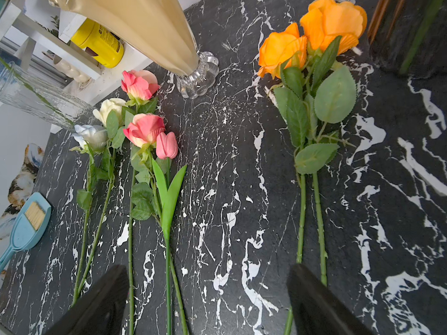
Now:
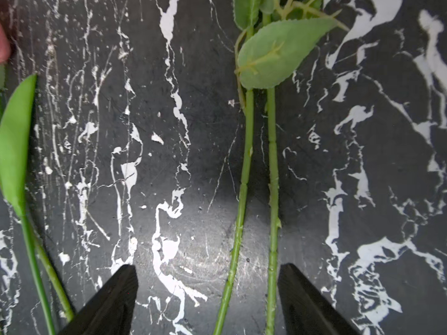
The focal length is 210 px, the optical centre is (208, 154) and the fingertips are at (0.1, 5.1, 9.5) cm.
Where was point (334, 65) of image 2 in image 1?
[351, 163]
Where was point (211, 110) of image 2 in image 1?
[280, 184]
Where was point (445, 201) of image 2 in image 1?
[443, 247]
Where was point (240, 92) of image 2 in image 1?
[297, 175]
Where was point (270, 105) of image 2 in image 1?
[315, 183]
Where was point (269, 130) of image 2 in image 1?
[315, 196]
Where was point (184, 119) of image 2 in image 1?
[265, 189]
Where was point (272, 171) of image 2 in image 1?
[319, 221]
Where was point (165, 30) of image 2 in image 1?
[256, 145]
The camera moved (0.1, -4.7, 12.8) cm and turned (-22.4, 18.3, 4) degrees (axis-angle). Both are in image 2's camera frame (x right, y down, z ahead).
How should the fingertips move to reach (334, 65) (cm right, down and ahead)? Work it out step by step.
In image 1: (351, 163)
Lens distortion: small
Without the rotation = (351, 163) rotated by (22.4, -18.3, -4) degrees = (271, 75)
Disparity in x = 271 - 334 = -63 px
Pixels from centre = 271 - 208 = 63 px
Depth = (focal length * move right - pixels from centre * move ahead) / disparity = (210 * 0.1 - 63 * 12.8) / (-63) = (21 - 806.4) / (-63) = -785.4 / (-63) = 12.5 cm
Right of the camera: about 7.5 cm
Down from the camera: about -5.0 cm
From the fingertips = (right, down, depth) - fingertips = (7.5, -5.0, 12.5) - (0.1, 5.1, 9.5) = (7.4, -10.1, 3.0) cm
Would closing now pinch that exact spot? no
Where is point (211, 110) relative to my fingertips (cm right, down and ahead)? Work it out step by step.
In image 1: (280, 184)
Lens distortion: small, but non-square pixels can throw off triangulation
Estimated depth: about 14.7 cm
Right of the camera: about 0.2 cm
Down from the camera: about -2.9 cm
From the fingertips = (right, down, depth) - fingertips = (0.2, -2.9, 14.7) - (0.1, 5.1, 9.5) = (0.1, -8.0, 5.2) cm
Would closing now pinch that exact spot? no
